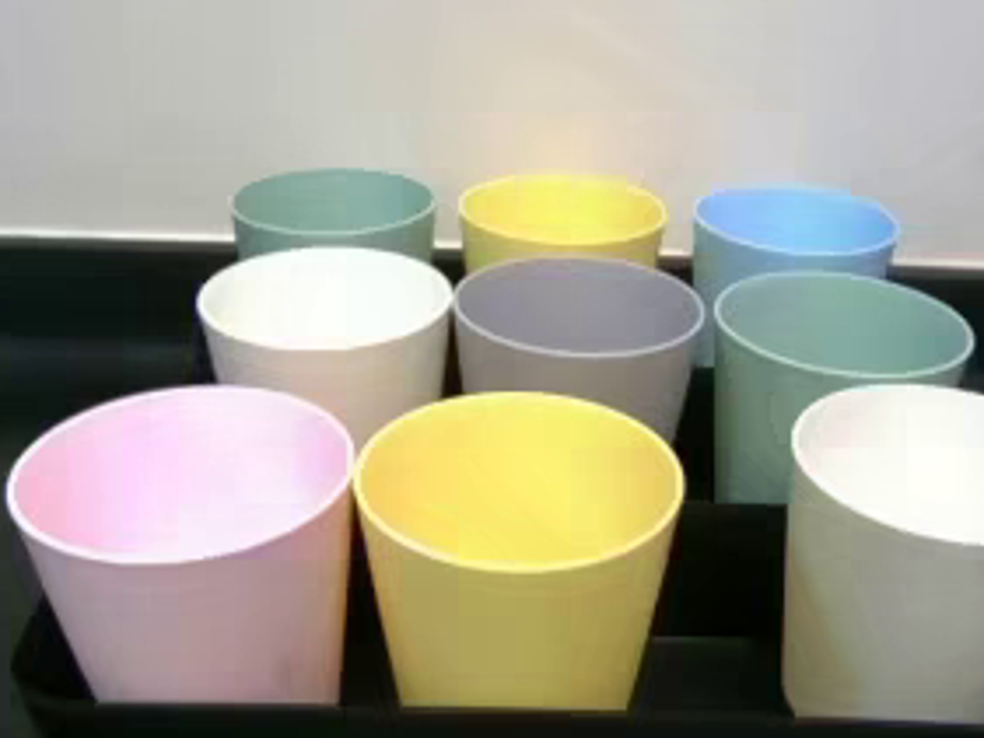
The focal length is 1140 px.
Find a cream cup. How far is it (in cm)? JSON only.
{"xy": [943, 547], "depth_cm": 23.9}
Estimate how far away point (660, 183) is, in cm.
46.6
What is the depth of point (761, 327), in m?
0.362
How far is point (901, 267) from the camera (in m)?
0.483
